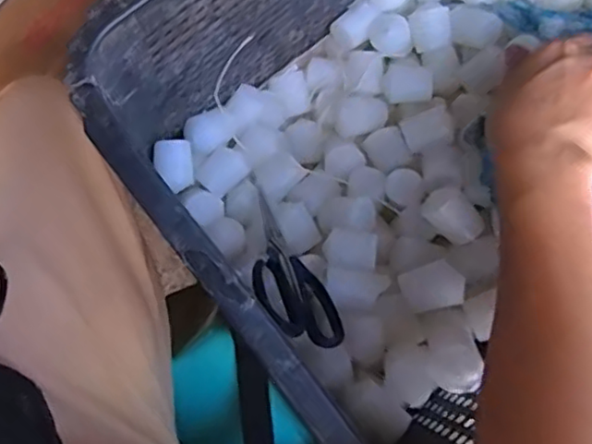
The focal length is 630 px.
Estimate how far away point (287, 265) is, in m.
0.53
